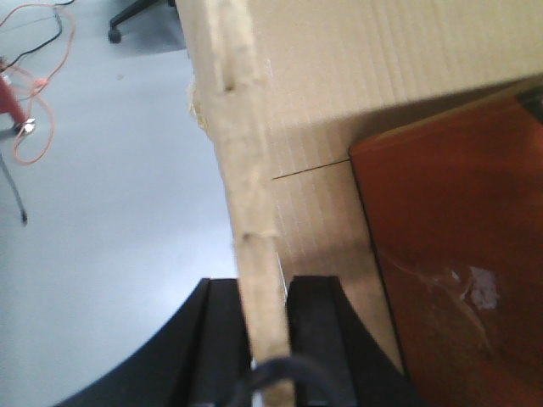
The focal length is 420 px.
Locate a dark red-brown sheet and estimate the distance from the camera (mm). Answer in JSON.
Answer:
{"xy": [458, 255], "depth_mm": 225}

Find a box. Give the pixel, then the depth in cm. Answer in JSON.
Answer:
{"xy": [356, 76], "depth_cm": 26.9}

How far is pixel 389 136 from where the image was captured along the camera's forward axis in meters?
0.238

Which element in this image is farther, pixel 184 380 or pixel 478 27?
pixel 478 27

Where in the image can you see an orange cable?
[53, 119]

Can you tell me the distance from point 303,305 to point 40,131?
1.192 meters

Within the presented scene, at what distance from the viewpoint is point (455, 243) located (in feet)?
0.742

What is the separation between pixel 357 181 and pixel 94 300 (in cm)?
92.1

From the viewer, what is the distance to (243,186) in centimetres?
7.4

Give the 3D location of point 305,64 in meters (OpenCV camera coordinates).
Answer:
(0.028, -0.076, 0.267)

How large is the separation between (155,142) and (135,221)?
206 mm

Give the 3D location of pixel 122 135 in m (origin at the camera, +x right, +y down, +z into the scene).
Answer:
(-0.350, -0.125, 1.063)

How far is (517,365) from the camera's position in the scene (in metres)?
0.212

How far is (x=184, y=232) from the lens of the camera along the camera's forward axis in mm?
1057

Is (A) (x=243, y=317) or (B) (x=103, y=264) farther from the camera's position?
(B) (x=103, y=264)

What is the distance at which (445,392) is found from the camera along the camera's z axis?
0.258m

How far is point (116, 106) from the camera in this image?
3.533ft

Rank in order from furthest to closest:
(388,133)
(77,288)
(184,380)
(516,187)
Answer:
(77,288), (388,133), (516,187), (184,380)

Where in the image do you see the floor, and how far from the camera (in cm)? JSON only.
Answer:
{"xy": [111, 213], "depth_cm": 104.8}

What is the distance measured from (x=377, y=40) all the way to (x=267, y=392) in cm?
24.7

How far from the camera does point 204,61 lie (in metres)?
0.084
